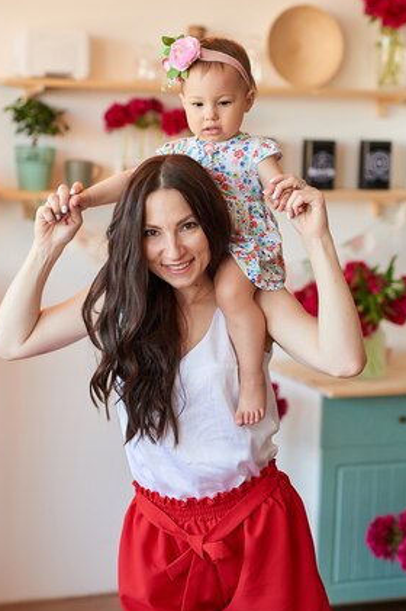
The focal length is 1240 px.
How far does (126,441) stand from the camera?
2220 mm

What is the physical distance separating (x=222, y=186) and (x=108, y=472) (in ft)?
7.29

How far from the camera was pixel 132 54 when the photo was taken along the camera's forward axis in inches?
164

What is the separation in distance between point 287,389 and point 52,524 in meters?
0.94

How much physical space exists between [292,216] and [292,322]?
0.75 feet

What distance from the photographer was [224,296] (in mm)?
2237

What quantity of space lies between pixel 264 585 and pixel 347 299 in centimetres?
53

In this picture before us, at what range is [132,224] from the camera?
2115 mm

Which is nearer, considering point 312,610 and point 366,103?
point 312,610

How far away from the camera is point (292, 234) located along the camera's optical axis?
4.43m

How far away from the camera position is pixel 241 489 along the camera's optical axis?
7.38 feet

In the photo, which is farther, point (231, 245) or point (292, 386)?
point (292, 386)

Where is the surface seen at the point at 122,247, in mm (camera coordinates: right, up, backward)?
(-138, 100, -2135)

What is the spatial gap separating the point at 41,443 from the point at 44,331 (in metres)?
2.04

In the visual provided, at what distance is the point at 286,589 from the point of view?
221cm

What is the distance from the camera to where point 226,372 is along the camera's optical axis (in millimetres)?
2242

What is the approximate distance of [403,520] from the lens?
3.96 metres

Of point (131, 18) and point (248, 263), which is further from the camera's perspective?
point (131, 18)

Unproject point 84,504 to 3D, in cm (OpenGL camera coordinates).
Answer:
(-41, -69, -435)

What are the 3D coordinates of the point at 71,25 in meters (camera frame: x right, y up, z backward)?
(-0.43, 0.93, -4.08)

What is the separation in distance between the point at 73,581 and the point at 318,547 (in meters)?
0.90
